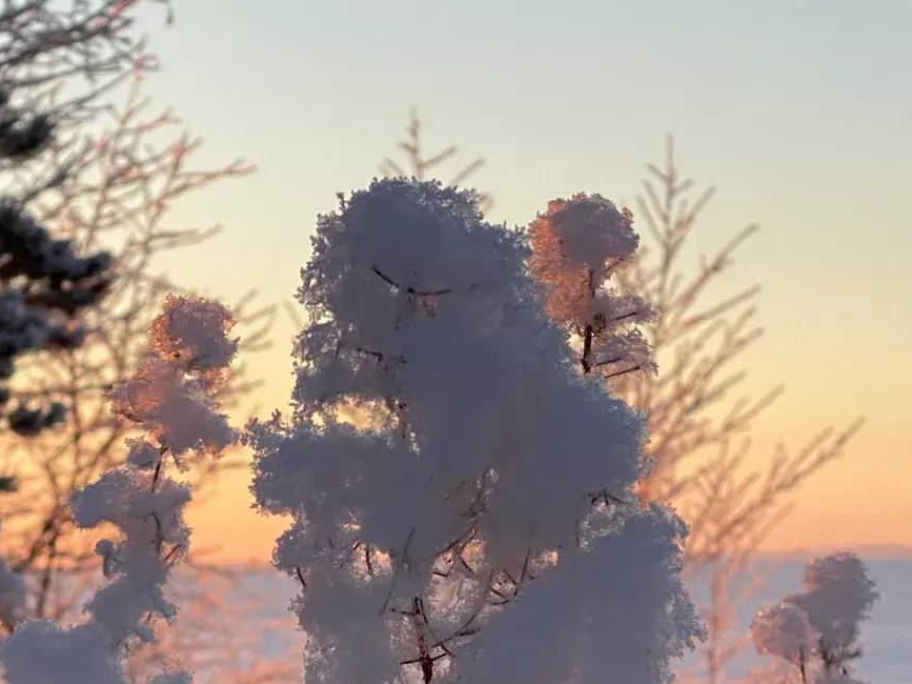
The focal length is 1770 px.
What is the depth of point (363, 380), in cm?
78.9
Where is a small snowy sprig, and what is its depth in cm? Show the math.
Position in the image: (586, 277)
Opposite edges: (565, 199), (621, 374)
Apparent size = √((621 - 565)² + (374 - 199)²) = 184 px
Actual size ≈ 9.0 cm
Depth = focal length × actual size / apparent size = 1770 × 9.0 / 184 = 86.6 cm
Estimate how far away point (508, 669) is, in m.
0.752
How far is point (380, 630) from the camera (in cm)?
78.1
